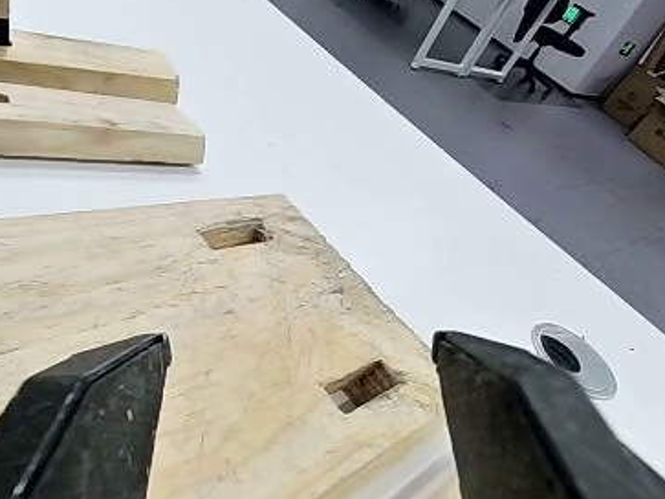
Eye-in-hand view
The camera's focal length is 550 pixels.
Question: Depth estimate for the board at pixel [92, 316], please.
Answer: Approximately 0.173 metres.

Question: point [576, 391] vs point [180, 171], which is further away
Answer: Point [180, 171].

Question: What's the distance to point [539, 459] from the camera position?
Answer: Approximately 0.061 metres.

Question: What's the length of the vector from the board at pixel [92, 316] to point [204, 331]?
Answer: Approximately 0.037 metres.

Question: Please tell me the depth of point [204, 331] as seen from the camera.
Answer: Approximately 0.190 metres.

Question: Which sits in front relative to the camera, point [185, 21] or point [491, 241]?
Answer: Point [491, 241].

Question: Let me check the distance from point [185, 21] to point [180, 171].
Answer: Approximately 0.232 metres.

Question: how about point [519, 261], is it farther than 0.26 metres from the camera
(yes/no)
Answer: Yes.

